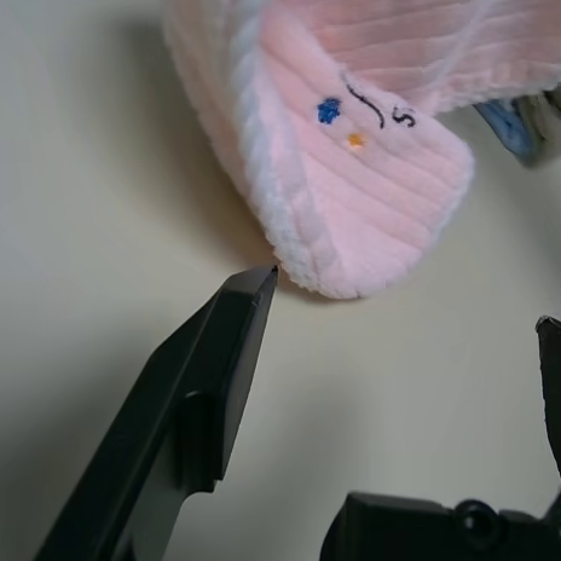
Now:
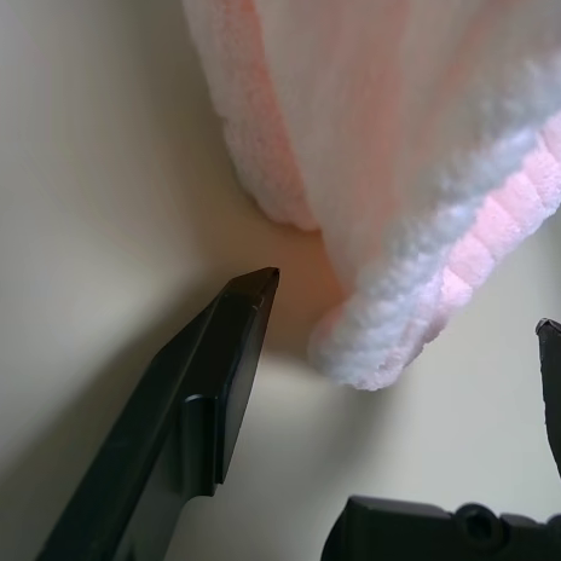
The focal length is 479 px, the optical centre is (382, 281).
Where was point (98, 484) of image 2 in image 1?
on the gripper
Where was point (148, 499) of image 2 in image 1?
on the gripper
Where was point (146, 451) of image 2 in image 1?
on the gripper
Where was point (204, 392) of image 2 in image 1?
on the gripper
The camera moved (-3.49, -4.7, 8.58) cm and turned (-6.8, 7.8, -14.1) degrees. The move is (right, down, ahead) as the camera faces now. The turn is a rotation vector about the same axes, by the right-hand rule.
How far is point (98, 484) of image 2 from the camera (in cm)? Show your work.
Same point in image 1: it moves with the camera, so can't triangulate
Depth ≈ 5.9 cm
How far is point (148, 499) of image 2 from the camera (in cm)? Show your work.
Same point in image 1: it moves with the camera, so can't triangulate
Depth ≈ 6.2 cm
